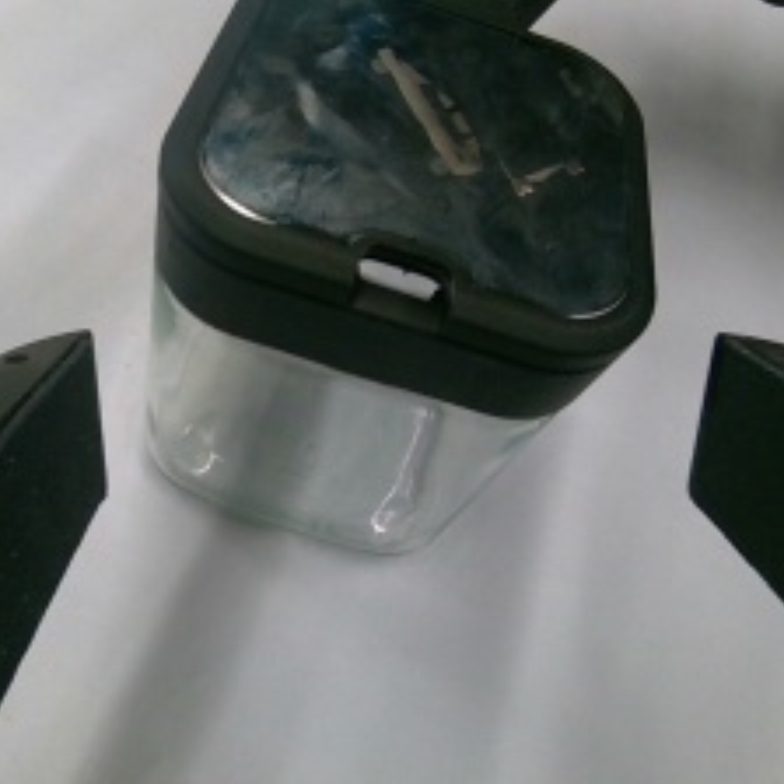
Q: How far should the jaws open to grab the black hinged lid?
(A) 7.1 centimetres
(B) 15.0 centimetres
A: A
Q: Estimate the camera's range to the black hinged lid.
(A) 10.3 centimetres
(B) 21.3 centimetres
A: A
